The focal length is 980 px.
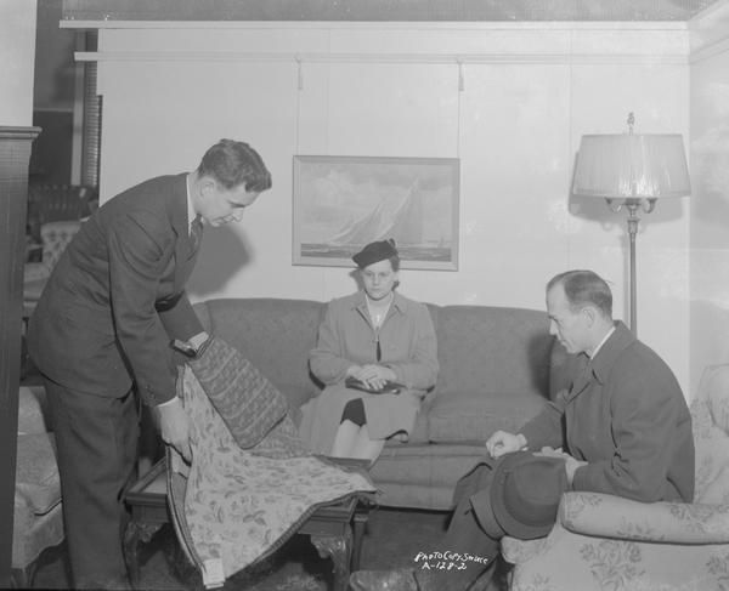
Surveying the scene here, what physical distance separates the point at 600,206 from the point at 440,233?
28.6 inches

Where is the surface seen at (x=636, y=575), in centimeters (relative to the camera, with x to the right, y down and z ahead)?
(64, 66, 231)

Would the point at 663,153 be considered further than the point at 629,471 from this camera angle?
Yes

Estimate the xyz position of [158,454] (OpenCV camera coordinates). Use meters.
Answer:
(-0.78, 0.60, 3.71)

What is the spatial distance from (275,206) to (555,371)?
155 cm

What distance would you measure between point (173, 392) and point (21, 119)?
0.79 meters

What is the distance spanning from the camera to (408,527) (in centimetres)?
359

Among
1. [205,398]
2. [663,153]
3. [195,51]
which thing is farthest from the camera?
[195,51]

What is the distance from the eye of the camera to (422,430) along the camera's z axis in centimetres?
367

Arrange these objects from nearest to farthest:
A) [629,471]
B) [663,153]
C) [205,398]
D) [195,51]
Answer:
[629,471] → [205,398] → [663,153] → [195,51]

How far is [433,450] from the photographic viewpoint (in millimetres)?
3623

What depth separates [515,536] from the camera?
241cm

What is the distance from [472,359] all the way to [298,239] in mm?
1020

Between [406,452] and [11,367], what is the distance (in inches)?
63.2

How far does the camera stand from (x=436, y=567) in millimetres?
2422

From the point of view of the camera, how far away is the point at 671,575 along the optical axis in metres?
2.30

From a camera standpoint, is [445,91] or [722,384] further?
[445,91]

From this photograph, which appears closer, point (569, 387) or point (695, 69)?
point (569, 387)

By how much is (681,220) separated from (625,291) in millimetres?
400

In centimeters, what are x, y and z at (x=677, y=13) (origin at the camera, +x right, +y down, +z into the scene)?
(137, -124, 431)

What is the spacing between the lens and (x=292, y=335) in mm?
4215

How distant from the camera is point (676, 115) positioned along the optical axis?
4344mm

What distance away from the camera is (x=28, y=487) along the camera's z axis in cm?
282
